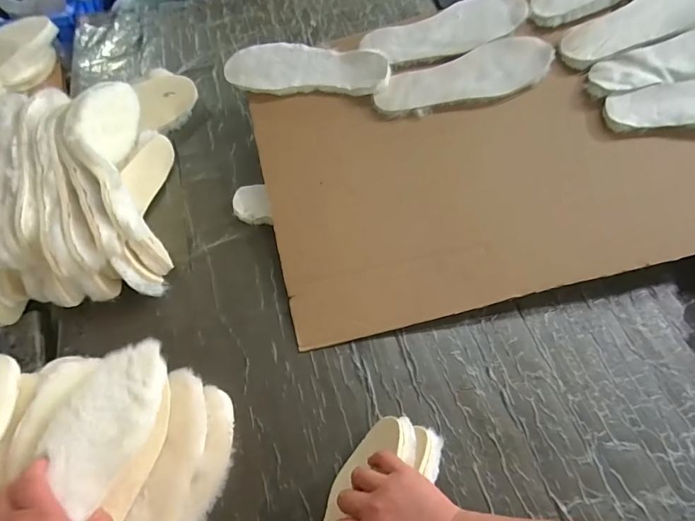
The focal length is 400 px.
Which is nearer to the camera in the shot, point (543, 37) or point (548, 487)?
point (548, 487)

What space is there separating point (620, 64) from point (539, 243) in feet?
0.967

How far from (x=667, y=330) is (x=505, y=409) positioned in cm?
27.1

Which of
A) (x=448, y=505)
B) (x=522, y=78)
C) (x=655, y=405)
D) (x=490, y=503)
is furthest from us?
(x=522, y=78)

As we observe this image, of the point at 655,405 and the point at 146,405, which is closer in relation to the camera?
the point at 146,405

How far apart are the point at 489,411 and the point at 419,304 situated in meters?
0.165

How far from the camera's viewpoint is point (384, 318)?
583 mm

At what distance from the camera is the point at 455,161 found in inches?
23.46

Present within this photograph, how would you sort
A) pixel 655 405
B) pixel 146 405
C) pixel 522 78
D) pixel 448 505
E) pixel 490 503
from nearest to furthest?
pixel 448 505 < pixel 146 405 < pixel 490 503 < pixel 655 405 < pixel 522 78

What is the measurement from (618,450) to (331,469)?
35.0cm

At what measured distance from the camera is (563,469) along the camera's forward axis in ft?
1.587

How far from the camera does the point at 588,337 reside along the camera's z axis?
56.7cm

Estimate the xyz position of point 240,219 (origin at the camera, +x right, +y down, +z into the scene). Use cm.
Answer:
(-17.3, -6.6, 65.4)

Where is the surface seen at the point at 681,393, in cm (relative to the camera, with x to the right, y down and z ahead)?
(43.5, 17.4, 52.7)

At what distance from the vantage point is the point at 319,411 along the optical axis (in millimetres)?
518

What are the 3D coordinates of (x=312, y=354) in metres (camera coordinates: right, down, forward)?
(-0.049, 0.129, 0.557)

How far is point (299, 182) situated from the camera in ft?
2.025

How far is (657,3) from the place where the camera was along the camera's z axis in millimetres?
589

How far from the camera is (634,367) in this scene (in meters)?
0.548

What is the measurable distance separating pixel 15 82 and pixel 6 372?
1.966 feet

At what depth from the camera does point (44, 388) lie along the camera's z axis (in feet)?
1.458

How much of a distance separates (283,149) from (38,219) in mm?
327

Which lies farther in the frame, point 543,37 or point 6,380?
point 543,37
